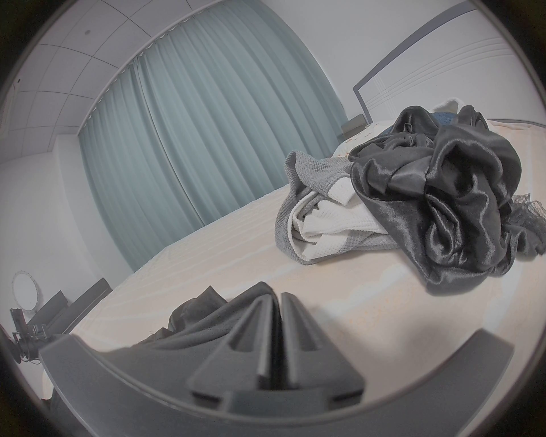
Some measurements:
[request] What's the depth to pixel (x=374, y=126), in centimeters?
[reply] 71.7 cm
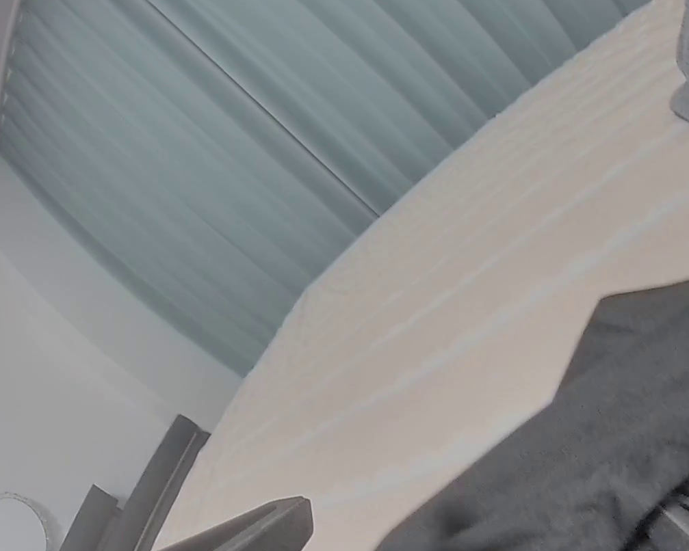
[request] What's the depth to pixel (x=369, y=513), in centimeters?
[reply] 17.5 cm
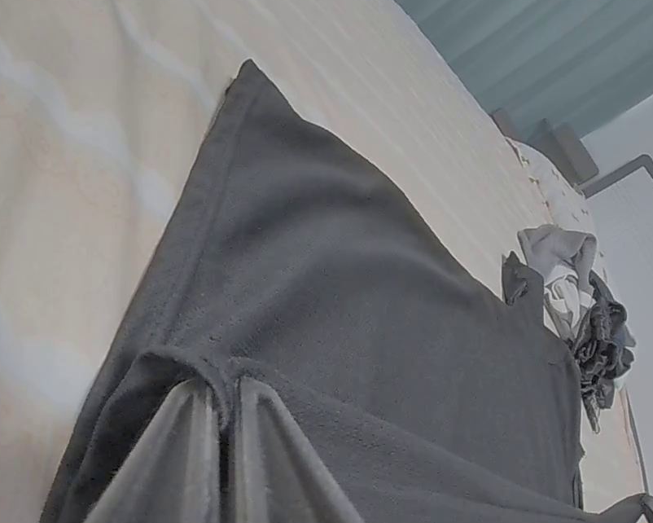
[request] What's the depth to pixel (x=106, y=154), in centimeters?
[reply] 13.3 cm
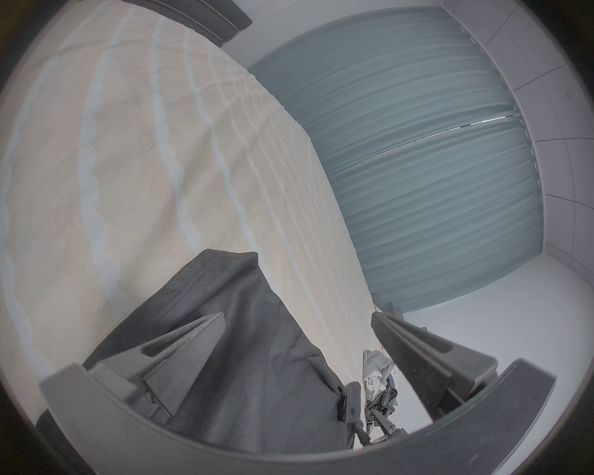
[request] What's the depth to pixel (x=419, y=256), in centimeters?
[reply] 136.0 cm
